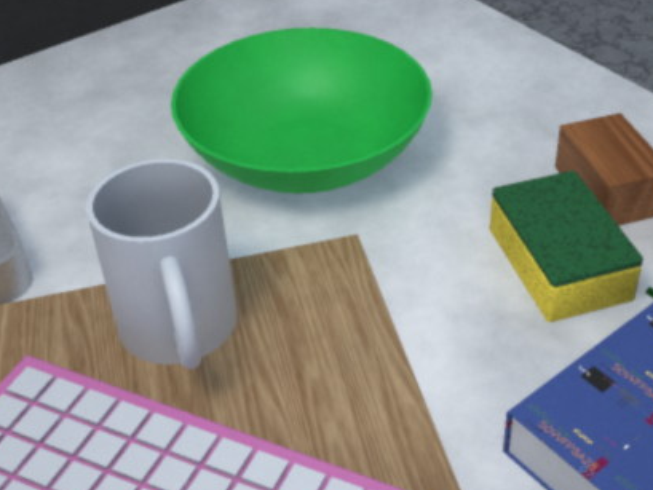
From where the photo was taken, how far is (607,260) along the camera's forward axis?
0.534m

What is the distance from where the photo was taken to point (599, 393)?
471mm

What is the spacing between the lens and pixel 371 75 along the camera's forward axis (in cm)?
69.8

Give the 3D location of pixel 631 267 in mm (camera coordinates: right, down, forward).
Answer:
(167, 13, 536)

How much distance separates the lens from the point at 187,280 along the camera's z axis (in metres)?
0.504

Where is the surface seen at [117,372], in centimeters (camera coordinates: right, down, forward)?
(-10.9, 6.7, 53.7)

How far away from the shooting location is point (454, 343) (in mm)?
542

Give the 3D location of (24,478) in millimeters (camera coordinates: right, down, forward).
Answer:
(-137, 106, 471)

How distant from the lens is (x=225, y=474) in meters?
0.468

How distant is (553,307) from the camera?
0.539 metres

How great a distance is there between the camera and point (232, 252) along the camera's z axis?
606 millimetres

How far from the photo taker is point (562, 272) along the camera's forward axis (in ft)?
1.738
